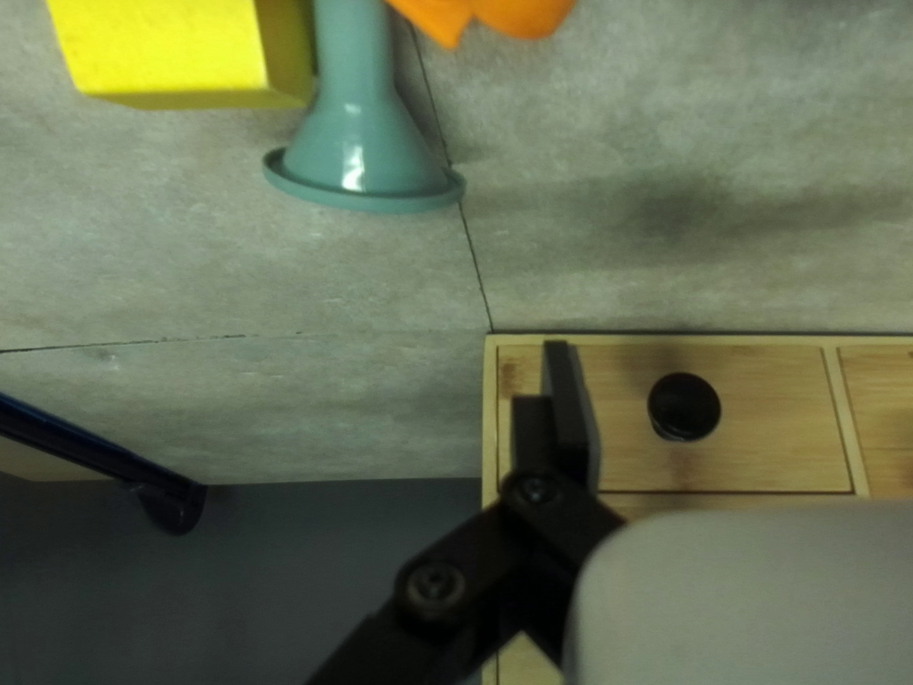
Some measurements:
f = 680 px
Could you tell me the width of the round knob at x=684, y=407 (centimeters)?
3.1 cm

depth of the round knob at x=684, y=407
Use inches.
11.3 in

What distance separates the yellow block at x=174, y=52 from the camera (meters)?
0.130 m

